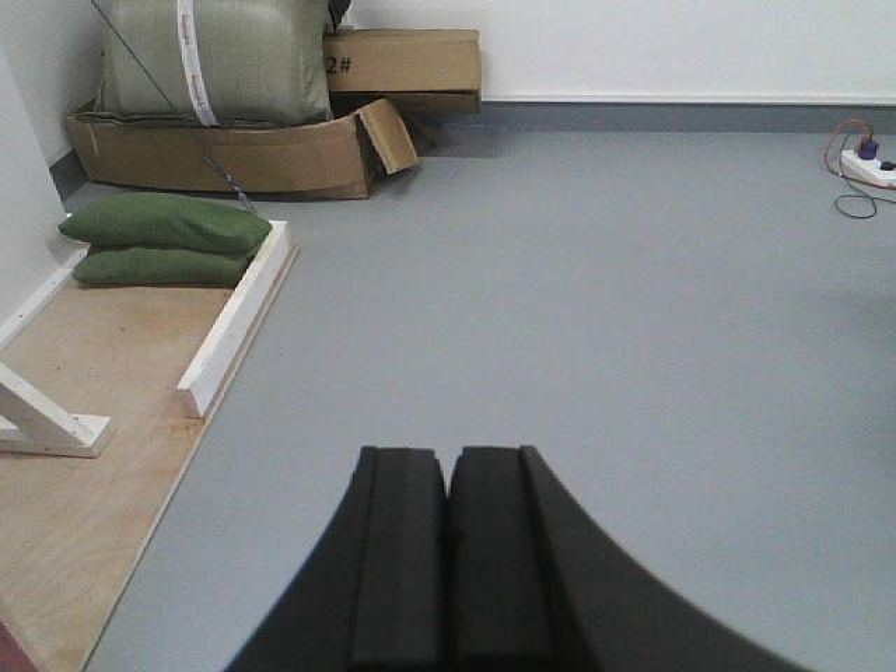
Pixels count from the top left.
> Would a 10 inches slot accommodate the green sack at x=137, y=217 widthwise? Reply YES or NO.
YES
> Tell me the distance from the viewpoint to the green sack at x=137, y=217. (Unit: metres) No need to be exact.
Looks like 1.70 metres.
